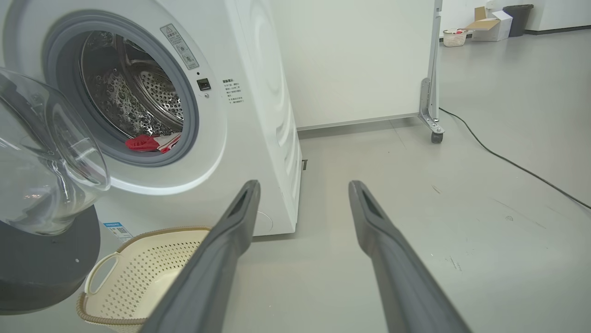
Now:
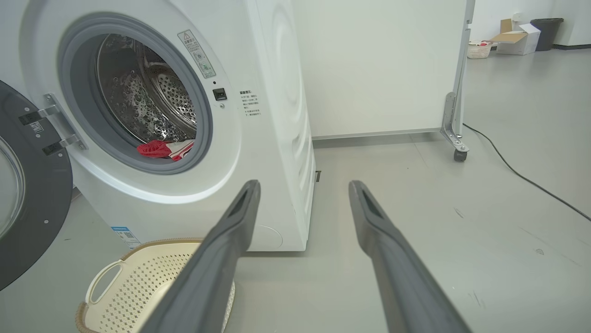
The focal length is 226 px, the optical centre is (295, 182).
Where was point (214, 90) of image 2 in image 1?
[198, 81]
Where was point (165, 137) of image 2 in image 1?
[151, 133]
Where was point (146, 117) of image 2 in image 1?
[131, 115]
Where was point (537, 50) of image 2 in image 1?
[510, 36]
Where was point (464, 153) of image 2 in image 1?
[440, 135]
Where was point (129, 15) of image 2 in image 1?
[113, 12]
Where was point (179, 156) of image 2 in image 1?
[167, 148]
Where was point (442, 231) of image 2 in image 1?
[421, 206]
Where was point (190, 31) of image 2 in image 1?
[172, 25]
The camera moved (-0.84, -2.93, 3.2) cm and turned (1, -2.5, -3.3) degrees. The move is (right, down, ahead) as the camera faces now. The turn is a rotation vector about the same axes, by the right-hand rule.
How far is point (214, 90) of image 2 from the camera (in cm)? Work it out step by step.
Match in image 1: (198, 81)
Lens distortion: small
With the camera's turn undone = (198, 81) rotated by (-1, 2.5, 3.3) degrees = (216, 82)
Parallax in y = 82 - 90 = -8 px, too small to triangulate
Depth by eye ≈ 41.1 cm
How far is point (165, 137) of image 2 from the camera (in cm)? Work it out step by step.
Match in image 1: (151, 133)
Lens distortion: small
With the camera's turn undone = (151, 133) rotated by (-1, 2.5, 3.3) degrees = (168, 131)
Parallax in y = 131 - 137 = -6 px, too small to triangulate
Depth by eye ≈ 59.9 cm
